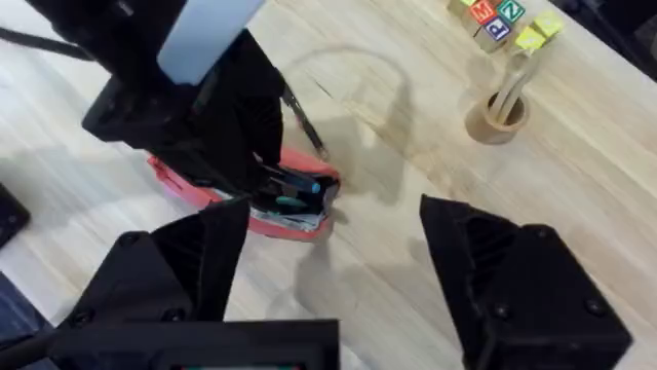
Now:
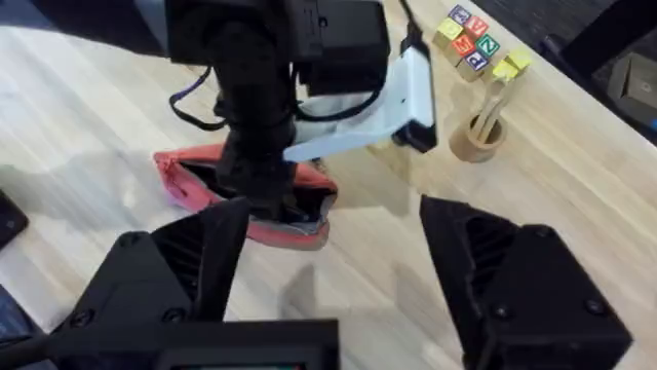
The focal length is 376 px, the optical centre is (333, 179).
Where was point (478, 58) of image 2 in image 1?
[500, 25]
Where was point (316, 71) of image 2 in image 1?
moved
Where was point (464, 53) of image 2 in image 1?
[483, 21]
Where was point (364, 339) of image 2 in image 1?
[371, 334]
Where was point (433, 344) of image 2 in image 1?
[442, 338]
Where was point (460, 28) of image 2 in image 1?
out of view
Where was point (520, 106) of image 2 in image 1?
[548, 78]
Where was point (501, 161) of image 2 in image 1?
[523, 142]
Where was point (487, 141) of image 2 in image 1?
[506, 122]
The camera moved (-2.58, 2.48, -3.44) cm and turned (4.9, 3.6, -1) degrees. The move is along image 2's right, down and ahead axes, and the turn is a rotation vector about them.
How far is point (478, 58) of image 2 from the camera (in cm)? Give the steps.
In image 1: (500, 25)
Lens distortion: small
With the camera's turn undone = (500, 25) rotated by (-4.9, -3.6, 1) degrees = (470, 67)
Shift in y = 67 - 58 = 9 px, too small to triangulate
Depth by eye ≈ 55.9 cm
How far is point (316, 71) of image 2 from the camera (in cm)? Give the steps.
In image 1: it moved, so can't triangulate
Depth by eye ≈ 26.4 cm
